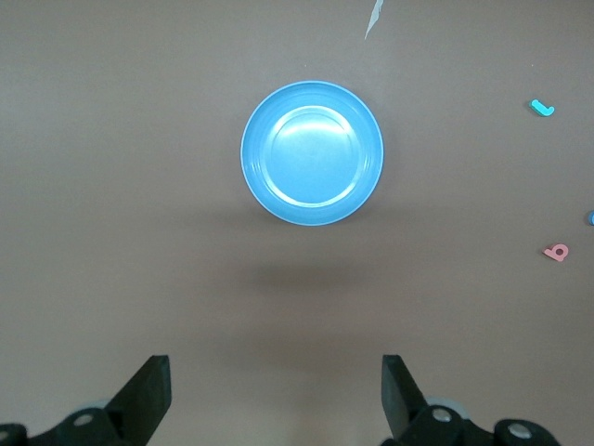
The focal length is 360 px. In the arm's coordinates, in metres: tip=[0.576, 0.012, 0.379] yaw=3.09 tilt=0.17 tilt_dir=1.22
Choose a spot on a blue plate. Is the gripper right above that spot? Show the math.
Blue plate: pixel (312, 144)
Spot straight below the gripper: (305, 204)
Offset right in the picture: about 0.010 m
Offset up in the picture: about 0.086 m
Picture right, in the arm's axes = (cos(yaw), sin(yaw)) = (cos(3.09), sin(3.09)) = (-0.999, 0.052)
Picture up, in the arm's axes = (-sin(yaw), cos(yaw)) = (-0.052, -0.999)
Move = offset right * picture right + offset up * picture up = 0.010 * (-0.999, 0.052) + 0.086 * (-0.052, -0.999) = (-0.014, -0.085) m
New position = tip + move = (0.576, 0.012) + (-0.014, -0.085) = (0.562, -0.073) m
Distance to move = sqrt((-0.014)^2 + (-0.085)^2) = 0.086 m
Lined up (within 0.02 m)? 0.086 >= 0.02, so no
